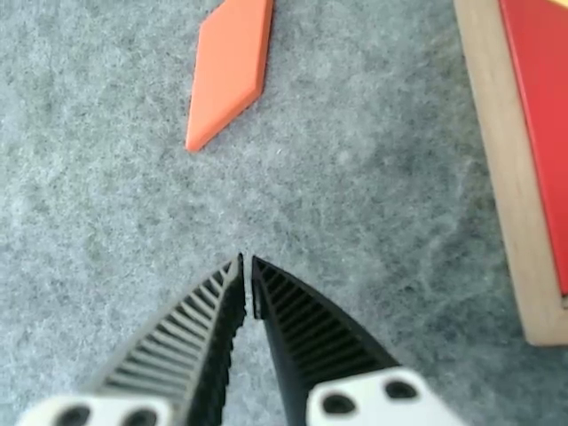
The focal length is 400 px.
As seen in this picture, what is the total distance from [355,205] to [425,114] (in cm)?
3.9

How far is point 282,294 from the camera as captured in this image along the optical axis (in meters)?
0.110

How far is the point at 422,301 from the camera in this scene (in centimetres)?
13.6

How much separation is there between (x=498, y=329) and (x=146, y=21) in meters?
0.181

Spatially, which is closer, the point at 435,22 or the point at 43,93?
the point at 435,22

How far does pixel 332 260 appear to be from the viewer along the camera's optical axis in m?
0.144

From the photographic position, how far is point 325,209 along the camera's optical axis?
146 mm

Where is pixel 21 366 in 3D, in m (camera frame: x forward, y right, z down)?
(0.181, -0.118, 0.068)

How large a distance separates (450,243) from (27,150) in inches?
7.25

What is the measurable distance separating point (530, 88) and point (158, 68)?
13.8cm

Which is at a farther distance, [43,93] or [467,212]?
[43,93]

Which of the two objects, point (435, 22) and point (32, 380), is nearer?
point (435, 22)

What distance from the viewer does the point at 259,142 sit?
6.05 inches

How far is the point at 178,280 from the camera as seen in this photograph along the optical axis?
16.0cm

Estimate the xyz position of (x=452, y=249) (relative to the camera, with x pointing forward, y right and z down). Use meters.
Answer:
(0.134, 0.057, 0.011)

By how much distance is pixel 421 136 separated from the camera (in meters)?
0.138

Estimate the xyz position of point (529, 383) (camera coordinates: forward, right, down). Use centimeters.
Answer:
(12.6, 7.8, 5.3)

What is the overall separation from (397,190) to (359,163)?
0.016 m

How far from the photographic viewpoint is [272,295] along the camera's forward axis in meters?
0.109

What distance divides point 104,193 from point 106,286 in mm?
39

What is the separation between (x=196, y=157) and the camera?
16.1 cm
